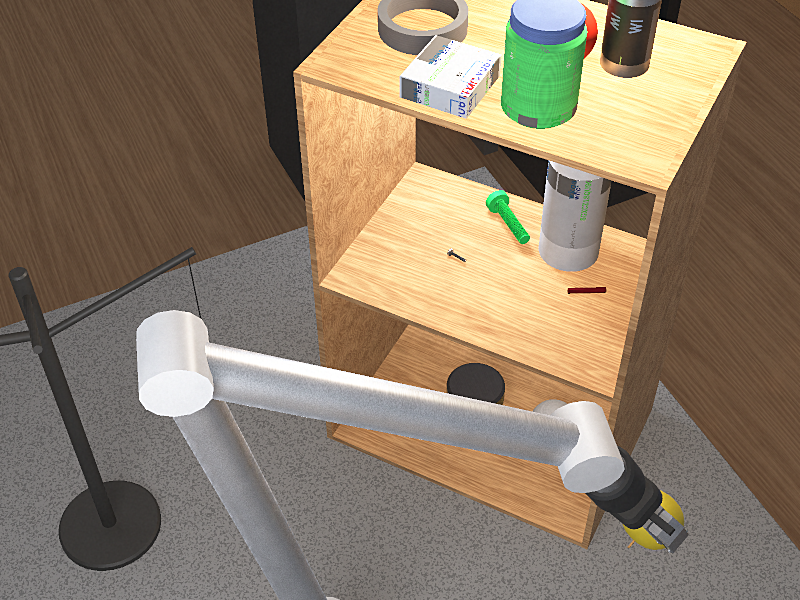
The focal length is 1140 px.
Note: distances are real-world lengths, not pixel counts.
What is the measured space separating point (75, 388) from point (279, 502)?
378mm

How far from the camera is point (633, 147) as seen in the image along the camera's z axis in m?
1.084

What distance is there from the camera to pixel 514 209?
1.488m

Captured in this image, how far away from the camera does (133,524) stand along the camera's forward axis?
1529 mm

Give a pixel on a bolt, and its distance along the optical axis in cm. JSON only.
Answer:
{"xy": [507, 215], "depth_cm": 145.0}

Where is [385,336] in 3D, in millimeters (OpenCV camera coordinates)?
(-22, 54, 1693)

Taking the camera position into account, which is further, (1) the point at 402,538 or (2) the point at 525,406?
(2) the point at 525,406

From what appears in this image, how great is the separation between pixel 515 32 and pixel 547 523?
0.740m

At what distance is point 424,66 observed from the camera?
112.8 centimetres

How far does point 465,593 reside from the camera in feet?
4.829

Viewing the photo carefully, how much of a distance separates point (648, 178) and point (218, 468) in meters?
0.471

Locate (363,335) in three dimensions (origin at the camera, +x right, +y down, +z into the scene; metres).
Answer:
(-0.052, 0.050, 1.605)

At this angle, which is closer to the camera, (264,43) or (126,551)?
(126,551)

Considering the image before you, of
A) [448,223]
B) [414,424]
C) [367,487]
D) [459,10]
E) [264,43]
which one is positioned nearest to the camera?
[414,424]

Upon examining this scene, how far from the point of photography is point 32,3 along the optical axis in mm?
3600

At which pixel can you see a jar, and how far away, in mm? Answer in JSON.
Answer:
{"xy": [543, 62], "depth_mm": 1040}

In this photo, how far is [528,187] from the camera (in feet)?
9.828

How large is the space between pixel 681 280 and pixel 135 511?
30.94 inches

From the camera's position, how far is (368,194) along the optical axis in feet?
4.732
